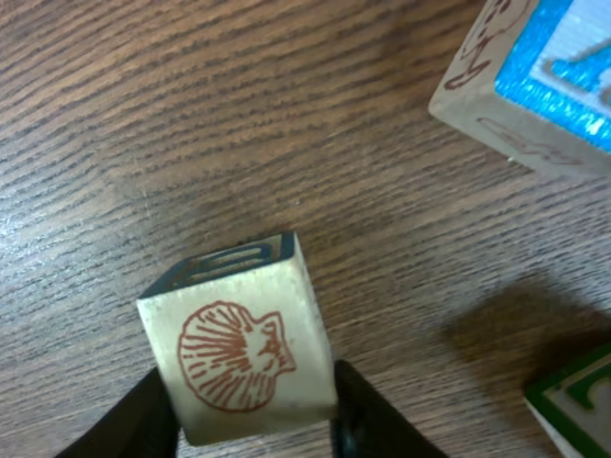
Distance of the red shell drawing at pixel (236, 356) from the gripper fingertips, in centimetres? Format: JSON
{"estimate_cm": 2.3}
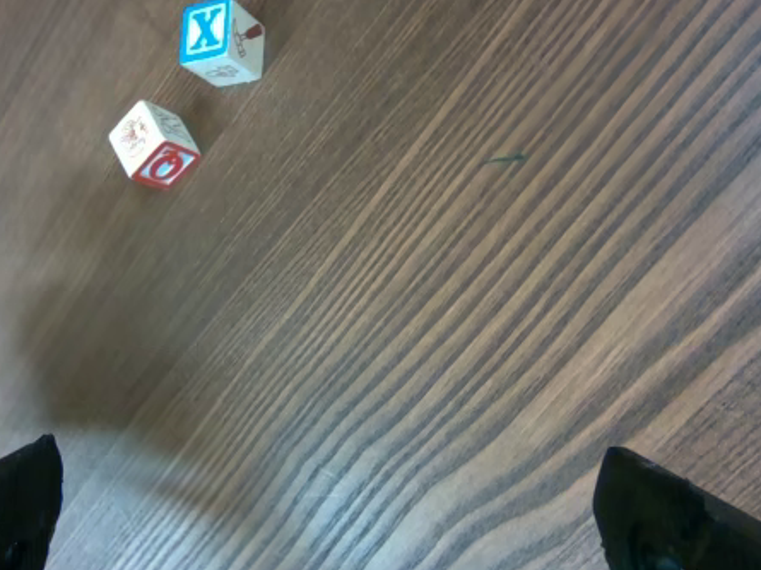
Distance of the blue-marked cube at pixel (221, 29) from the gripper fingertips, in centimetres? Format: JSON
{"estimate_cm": 22.8}
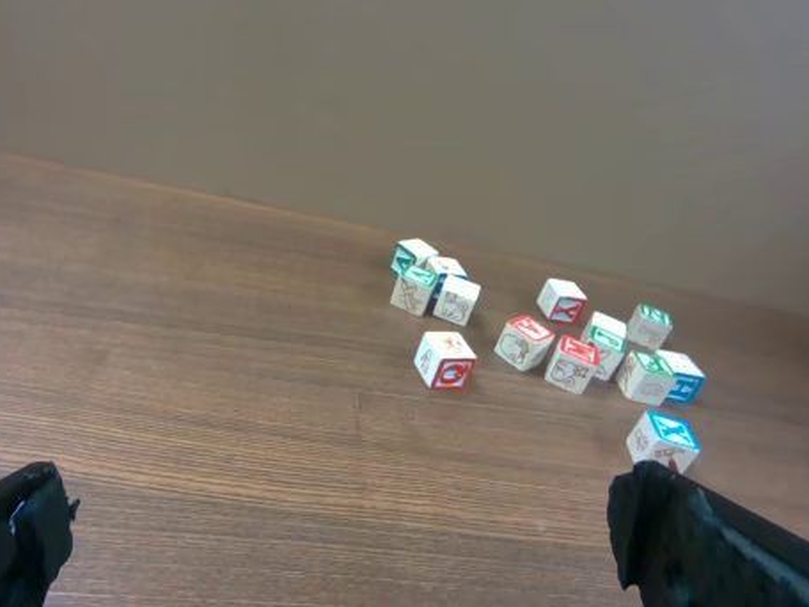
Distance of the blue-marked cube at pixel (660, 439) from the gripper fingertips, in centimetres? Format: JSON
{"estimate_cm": 36.0}
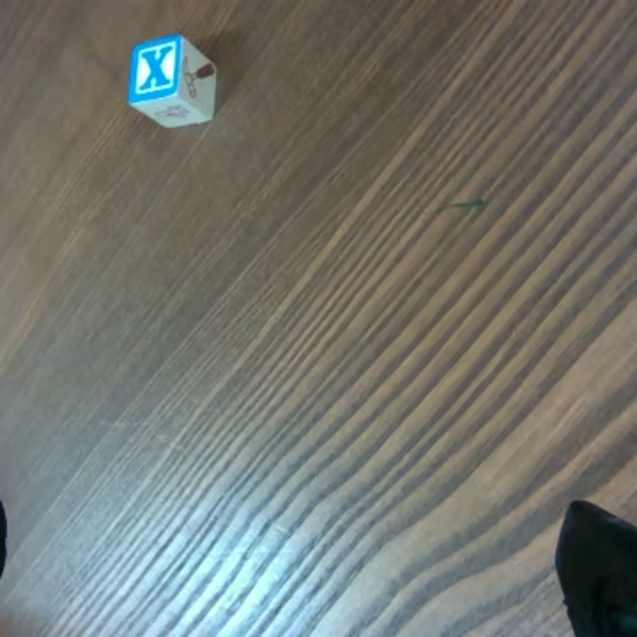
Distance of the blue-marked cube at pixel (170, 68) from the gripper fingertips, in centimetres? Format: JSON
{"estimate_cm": 23.0}
